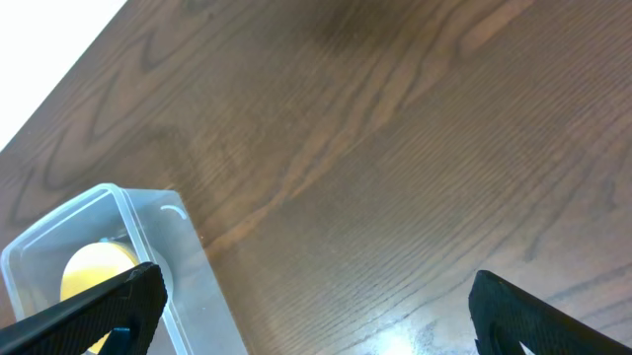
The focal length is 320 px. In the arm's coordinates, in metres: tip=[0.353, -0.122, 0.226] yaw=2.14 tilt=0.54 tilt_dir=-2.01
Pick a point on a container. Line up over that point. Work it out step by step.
Container: at (136, 218)
Where the gripper would land: (385, 217)
Error right in the picture: about -0.223 m
Error up in the picture: about -0.002 m
Picture right, in the arm's axes = (cos(yaw), sin(yaw)) = (cos(2.14), sin(2.14)) = (-0.539, 0.842)
Picture up, in the arm's axes = (-sin(yaw), cos(yaw)) = (-0.842, -0.539)
Move = error right * picture right + error up * picture up = -0.223 * (-0.539, 0.842) + (-0.002) * (-0.842, -0.539) = (0.122, -0.187) m
New position = tip + move = (0.353, -0.122) + (0.122, -0.187) = (0.475, -0.309) m
Length of the move = sqrt(0.122^2 + (-0.187)^2) = 0.223 m
Lined up already (within 0.02 m)? 0.223 >= 0.02, so no
